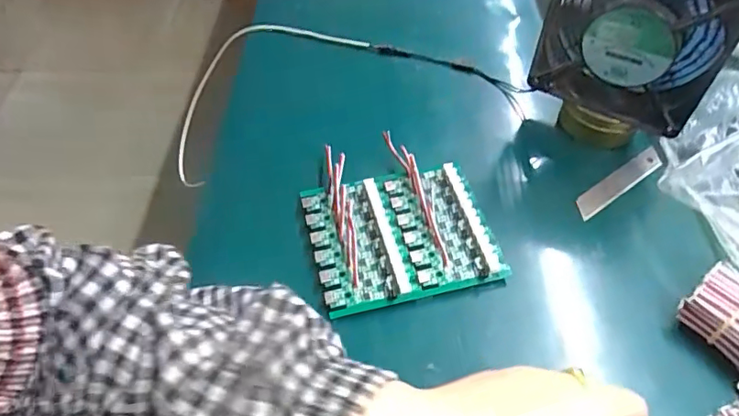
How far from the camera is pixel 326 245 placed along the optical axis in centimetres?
38.3

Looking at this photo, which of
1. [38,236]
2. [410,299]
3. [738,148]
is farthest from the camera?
[738,148]

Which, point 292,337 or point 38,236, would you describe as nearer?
point 292,337

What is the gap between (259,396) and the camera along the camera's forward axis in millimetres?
245

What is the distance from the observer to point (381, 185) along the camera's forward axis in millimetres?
412

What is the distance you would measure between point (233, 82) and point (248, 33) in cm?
6.1

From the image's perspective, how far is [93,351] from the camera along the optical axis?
0.885ft

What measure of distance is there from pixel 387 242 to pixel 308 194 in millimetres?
74

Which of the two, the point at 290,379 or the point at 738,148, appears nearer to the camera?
the point at 290,379

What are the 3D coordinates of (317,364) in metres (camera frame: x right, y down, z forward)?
(-0.025, 0.075, 0.263)

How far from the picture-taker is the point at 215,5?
71.57 inches

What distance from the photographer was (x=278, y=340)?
25.8 cm

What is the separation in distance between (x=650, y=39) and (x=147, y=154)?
1.671m

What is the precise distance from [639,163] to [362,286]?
247 millimetres

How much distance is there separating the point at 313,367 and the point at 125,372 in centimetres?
9.5

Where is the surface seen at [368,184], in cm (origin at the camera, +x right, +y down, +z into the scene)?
(-0.1, -1.7, 40.9)

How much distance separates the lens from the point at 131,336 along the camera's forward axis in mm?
278

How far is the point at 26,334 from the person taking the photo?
0.252 meters

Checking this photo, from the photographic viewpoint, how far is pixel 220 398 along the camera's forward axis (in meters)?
0.258

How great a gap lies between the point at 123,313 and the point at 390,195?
0.657 ft

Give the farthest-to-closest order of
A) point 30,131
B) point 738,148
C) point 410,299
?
point 30,131
point 738,148
point 410,299

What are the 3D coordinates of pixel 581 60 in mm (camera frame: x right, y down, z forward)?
(158, -110, 408)

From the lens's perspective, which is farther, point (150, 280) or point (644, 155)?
point (644, 155)
